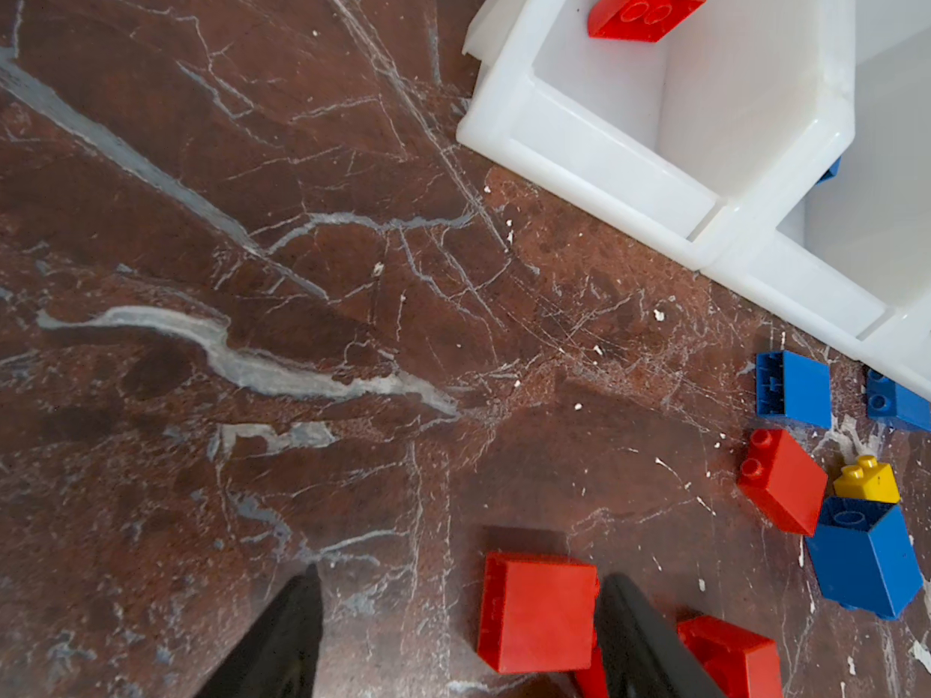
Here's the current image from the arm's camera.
Is the red square lego near (539, 591) to the left of the robot's fingers? Yes or no?
No

If the camera-carrying gripper advances 3cm, do the fingertips stop short of the point even with the red square lego near (539, 591)? Yes or no?
Yes

